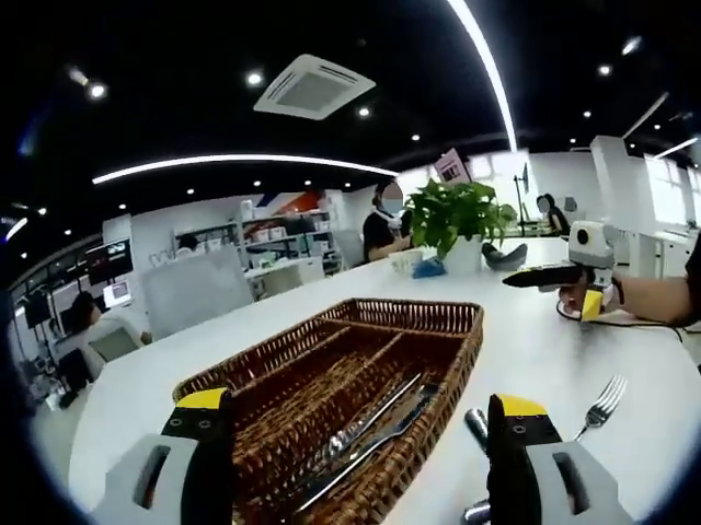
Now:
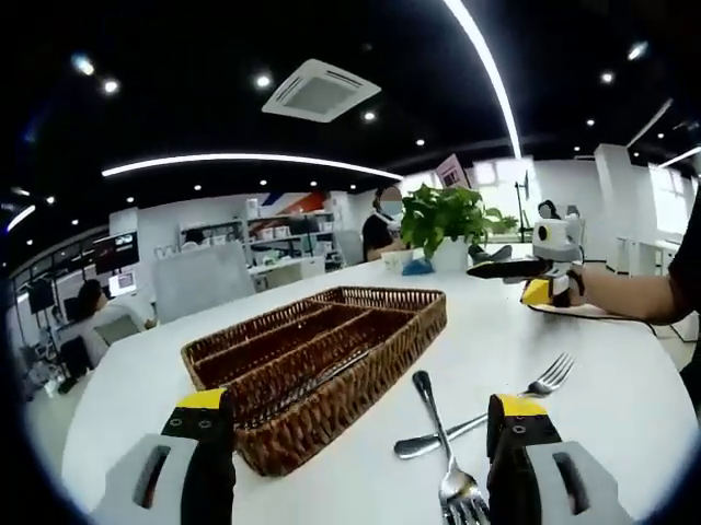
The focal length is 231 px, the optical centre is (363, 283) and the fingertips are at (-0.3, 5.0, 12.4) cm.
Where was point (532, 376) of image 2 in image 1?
[586, 399]
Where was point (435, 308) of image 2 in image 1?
[476, 328]
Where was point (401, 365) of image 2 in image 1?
[452, 407]
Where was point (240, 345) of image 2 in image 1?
[245, 388]
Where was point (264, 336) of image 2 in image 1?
[273, 373]
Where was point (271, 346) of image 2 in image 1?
[281, 383]
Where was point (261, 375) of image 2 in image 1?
[279, 441]
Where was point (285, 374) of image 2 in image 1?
[309, 433]
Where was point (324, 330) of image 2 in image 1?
[346, 361]
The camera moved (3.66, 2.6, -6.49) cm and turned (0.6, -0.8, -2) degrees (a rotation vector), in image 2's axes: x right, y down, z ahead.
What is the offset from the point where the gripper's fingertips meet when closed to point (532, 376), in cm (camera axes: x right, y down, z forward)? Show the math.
Match in image 1: (586, 399)
Lens distortion: too large to triangulate
Depth by eye ≈ 18.1 cm
Right of the camera ≈ 17.9 cm
Down from the camera ≈ 9.8 cm
Offset = (right, down, depth) - fingertips = (17.9, 9.8, 18.1) - (-0.3, 5.0, 12.4) = (18.2, 4.8, 5.7) cm
Would closing now pinch that exact spot? no
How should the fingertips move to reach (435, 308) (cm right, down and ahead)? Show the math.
Match in image 1: (476, 328)
Lens distortion: too large to triangulate
Depth by eye ≈ 31.5 cm
Right of the camera ≈ 10.2 cm
Down from the camera ≈ 3.6 cm
Offset = (right, down, depth) - fingertips = (10.2, 3.6, 31.5) - (-0.3, 5.0, 12.4) = (10.5, -1.4, 19.1) cm
Would closing now pinch that exact spot? no
